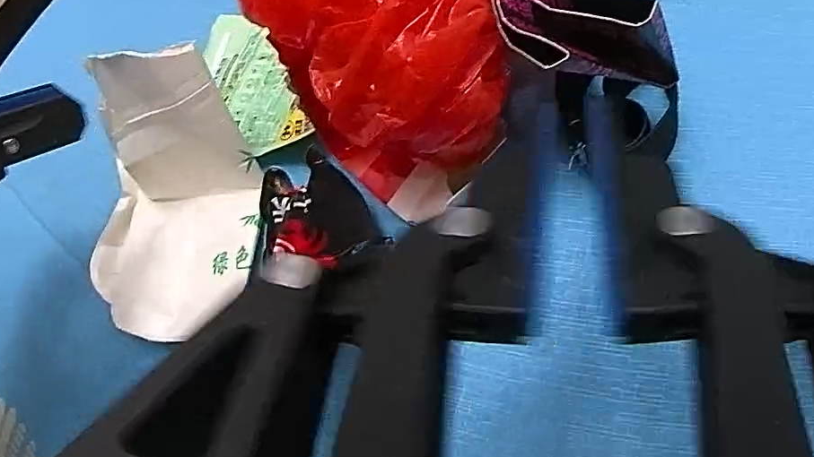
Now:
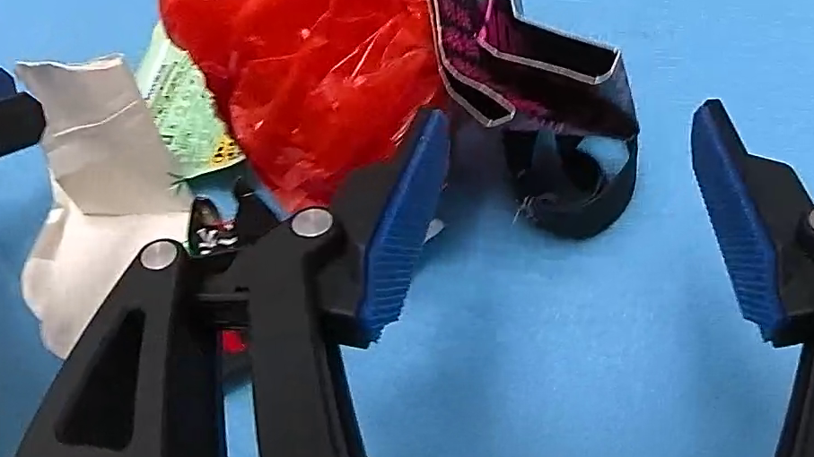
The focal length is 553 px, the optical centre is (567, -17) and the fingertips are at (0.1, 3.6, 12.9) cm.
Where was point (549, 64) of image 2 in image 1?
[595, 14]
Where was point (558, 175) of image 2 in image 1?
[607, 120]
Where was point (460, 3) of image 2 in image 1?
out of view
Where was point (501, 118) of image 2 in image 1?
[555, 62]
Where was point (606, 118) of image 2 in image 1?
[647, 65]
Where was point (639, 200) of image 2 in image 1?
[682, 145]
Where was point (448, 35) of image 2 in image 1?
out of view
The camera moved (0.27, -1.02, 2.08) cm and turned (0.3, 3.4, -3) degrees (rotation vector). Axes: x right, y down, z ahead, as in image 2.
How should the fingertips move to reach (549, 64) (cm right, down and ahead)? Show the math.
In image 1: (595, 14)
Lens distortion: small
Without the rotation = (595, 14) rotated by (-0.3, -3.4, 3) degrees = (560, 17)
Shift in y = 17 − 64 = -47 px
Pixels from centre = 17 − (-17) = 34 px
Depth = (focal length × move down − pixels from centre × move ahead) ÷ shift = (553 × (-1.02) − 34 × 2.08) ÷ (-47) = (-564.06 − 70.72) ÷ (-47) = -634.78 ÷ (-47) = 13.5 cm
Right of the camera = (x − centre x) × depth ÷ focal length = (549 − 567) × 13.5 ÷ 553 = -0.4 cm
Down from the camera = (y − centre y) × depth ÷ focal length = (64 − (-17)) × 13.5 ÷ 553 = 2.0 cm
Offset = (right, down, depth) − fingertips = (-0.4, 2.0, 13.5) − (0.1, 3.6, 12.9) = (-0.5, -1.6, 0.6) cm
Would closing now pinch that exact spot? maybe
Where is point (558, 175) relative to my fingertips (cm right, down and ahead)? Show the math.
In image 1: (607, 120)
Lens distortion: too large to triangulate
Estimated depth ≈ 16.6 cm
Right of the camera ≈ -0.3 cm
Down from the camera ≈ 6.0 cm
Offset = (right, down, depth) − fingertips = (-0.3, 6.0, 16.6) − (0.1, 3.6, 12.9) = (-0.4, 2.4, 3.7) cm
Would closing now pinch that exact spot? no
